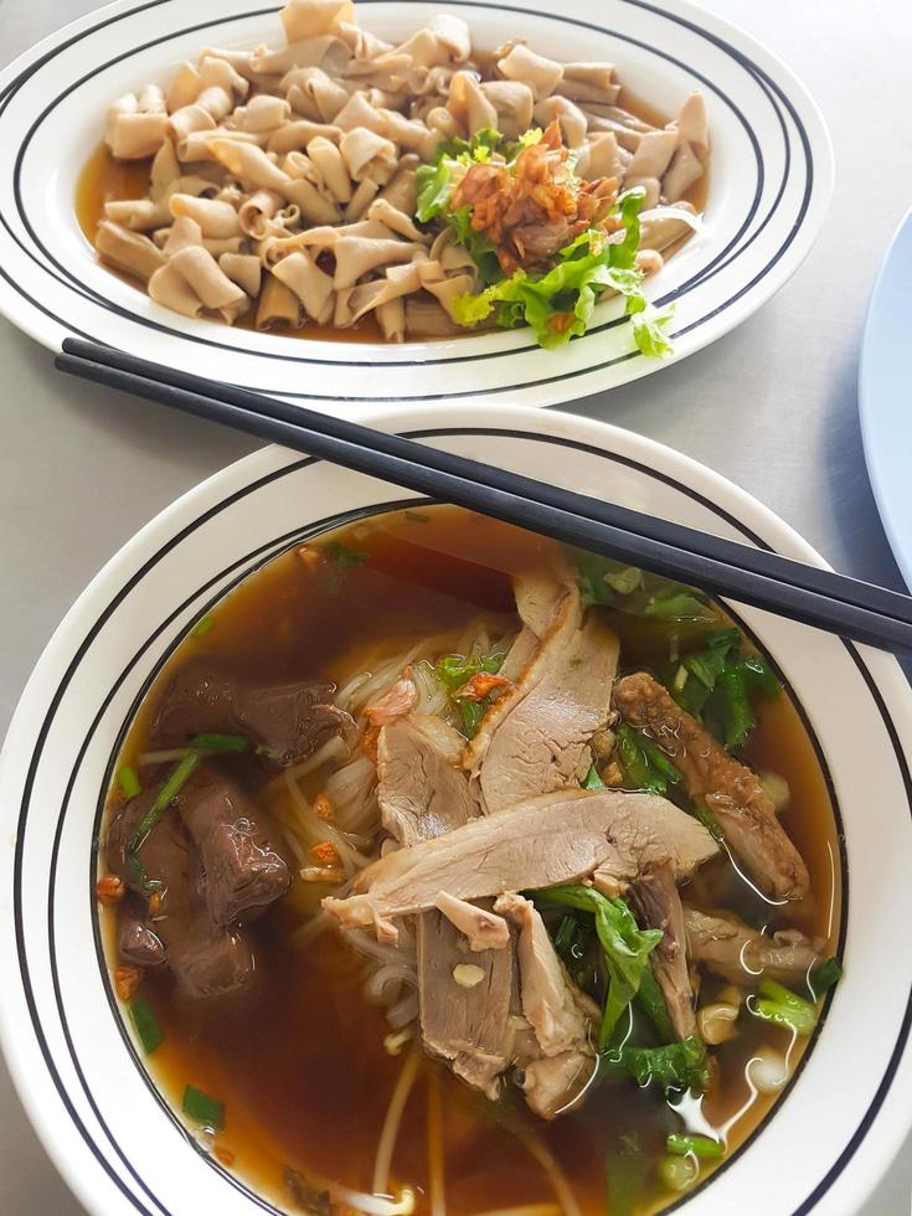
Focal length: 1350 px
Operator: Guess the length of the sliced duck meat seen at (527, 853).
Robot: 88 millimeters
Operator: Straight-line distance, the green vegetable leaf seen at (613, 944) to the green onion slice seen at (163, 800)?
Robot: 111 millimeters
